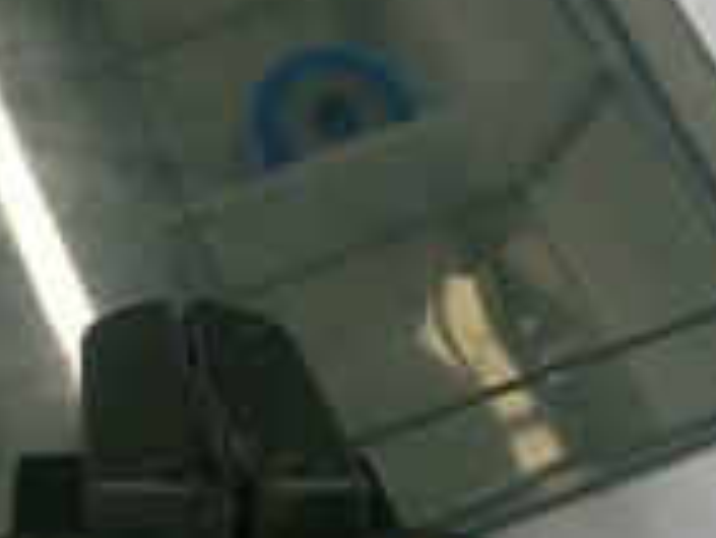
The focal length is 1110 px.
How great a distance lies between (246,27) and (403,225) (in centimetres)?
4.6

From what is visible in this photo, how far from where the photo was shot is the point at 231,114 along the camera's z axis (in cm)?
19.2

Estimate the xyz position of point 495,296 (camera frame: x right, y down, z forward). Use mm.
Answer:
(21, 5, 189)

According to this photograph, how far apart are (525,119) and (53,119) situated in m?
0.077

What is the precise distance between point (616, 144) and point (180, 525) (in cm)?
10.8

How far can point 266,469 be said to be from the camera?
0.262 ft

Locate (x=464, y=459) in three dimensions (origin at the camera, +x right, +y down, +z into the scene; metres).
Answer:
(0.015, 0.030, 0.178)

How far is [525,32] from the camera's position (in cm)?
18.0

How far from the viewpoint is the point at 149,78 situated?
0.627 ft

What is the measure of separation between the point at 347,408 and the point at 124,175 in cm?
5.4

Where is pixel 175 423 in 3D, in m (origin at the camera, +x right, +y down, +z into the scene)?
(-0.014, 0.012, 0.087)

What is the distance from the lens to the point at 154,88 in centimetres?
19.1

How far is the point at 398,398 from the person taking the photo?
180 millimetres

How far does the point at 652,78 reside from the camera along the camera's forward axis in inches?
6.25

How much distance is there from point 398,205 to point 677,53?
4.3cm

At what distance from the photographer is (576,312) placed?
19.0 centimetres

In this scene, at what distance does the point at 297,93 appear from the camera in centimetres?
18.7
